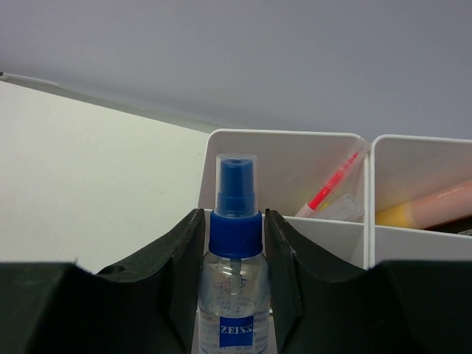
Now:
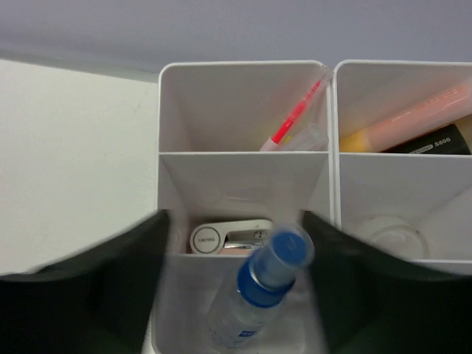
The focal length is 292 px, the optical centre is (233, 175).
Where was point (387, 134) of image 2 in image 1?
[432, 210]
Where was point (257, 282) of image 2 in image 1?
moved
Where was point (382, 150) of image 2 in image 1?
[426, 227]
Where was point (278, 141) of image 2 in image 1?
[314, 208]
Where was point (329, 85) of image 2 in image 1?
[367, 157]
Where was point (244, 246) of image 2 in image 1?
hidden
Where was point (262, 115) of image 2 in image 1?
[300, 180]
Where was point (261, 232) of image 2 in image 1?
hidden
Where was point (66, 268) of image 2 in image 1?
on the gripper
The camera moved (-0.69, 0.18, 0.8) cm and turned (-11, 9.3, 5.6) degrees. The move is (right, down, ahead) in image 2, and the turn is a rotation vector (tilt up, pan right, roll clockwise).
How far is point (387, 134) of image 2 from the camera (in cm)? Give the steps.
Match in image 1: (432, 210)
Lens distortion: small
Corrected for the turn = (432, 210) rotated by (11, -9.3, -5.6) degrees = (369, 137)
Disparity in x = 369 - 387 = -18 px
Pixels from centre = 369 - 233 = 136 px
Depth = (focal length * move right - pixels from centre * move ahead) / disparity = (292 * (-0.69) - 136 * 0.8) / (-18) = (-201.48 - 108.8) / (-18) = -310.28 / (-18) = 17.2 cm
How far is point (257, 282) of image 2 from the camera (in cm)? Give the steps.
Match in image 1: it moved, so can't triangulate
Depth by eye ~ 11.3 cm
